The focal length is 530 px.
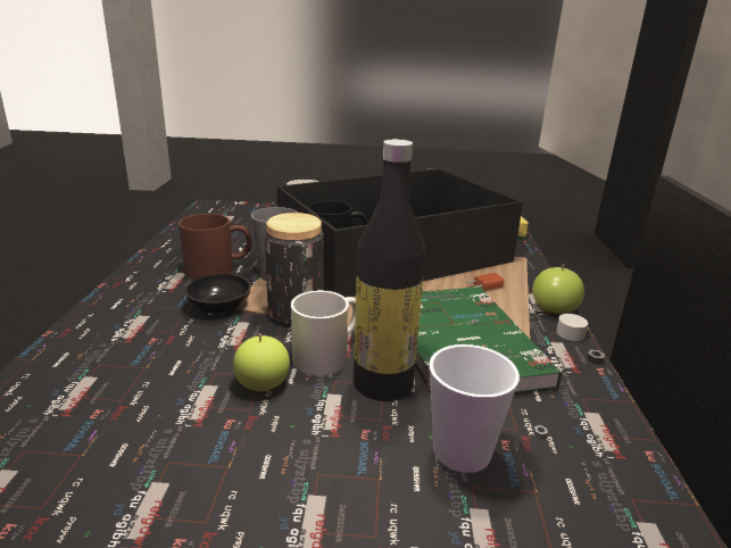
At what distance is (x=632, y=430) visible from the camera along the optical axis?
616mm

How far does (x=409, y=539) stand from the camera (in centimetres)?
47.6

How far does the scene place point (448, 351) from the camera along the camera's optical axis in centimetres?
56.3

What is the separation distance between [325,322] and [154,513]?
27.0cm

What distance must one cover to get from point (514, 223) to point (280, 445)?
0.62 meters

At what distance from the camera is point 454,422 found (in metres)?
0.52

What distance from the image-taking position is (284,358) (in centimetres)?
63.7

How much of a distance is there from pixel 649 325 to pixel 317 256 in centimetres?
89.0

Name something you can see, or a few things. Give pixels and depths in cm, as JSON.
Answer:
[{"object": "mug", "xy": [321, 334], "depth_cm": 65.8}, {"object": "jar", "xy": [292, 260], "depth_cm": 73.5}, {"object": "plug", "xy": [488, 281], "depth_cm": 90.7}, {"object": "cylinder", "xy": [572, 326], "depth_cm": 77.6}]

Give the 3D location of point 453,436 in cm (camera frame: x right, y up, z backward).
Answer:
(8.5, -15.8, -52.7)

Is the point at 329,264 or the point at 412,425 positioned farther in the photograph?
the point at 329,264

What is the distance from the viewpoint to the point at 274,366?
0.62 m

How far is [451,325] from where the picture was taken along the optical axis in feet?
2.49

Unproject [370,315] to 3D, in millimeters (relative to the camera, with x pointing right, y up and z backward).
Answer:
(5, -47, -600)

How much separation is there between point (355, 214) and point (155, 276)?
1.222 ft

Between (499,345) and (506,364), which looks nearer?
(506,364)

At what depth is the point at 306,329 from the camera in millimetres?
657
